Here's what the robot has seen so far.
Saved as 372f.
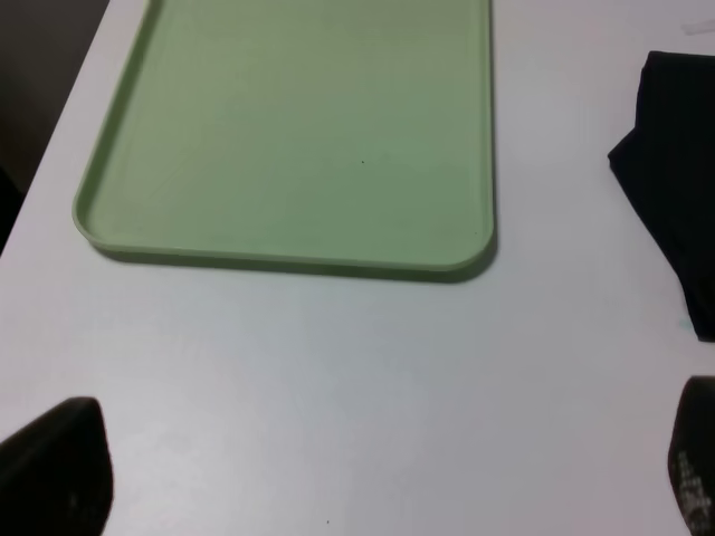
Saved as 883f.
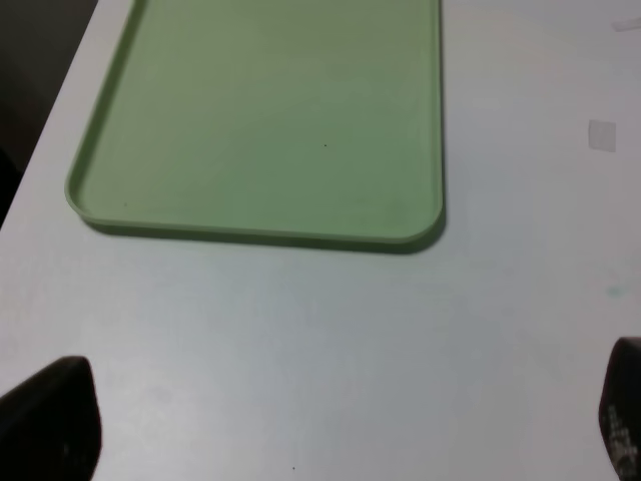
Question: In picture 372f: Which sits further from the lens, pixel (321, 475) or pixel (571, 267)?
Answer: pixel (571, 267)

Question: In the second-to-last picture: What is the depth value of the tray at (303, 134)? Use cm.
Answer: 48.2 cm

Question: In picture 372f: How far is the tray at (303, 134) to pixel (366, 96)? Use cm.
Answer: 5.8 cm

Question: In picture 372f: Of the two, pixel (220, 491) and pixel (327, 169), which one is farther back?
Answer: pixel (327, 169)

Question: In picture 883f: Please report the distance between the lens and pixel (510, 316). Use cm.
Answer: 39.1 cm

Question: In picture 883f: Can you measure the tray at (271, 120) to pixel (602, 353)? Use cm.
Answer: 28.7 cm

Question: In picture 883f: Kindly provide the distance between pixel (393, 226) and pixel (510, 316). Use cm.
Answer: 9.8 cm

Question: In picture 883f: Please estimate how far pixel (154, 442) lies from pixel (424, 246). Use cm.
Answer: 21.2 cm

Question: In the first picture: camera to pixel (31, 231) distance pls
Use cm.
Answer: 44.4 cm

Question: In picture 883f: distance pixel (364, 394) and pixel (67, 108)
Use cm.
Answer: 33.0 cm

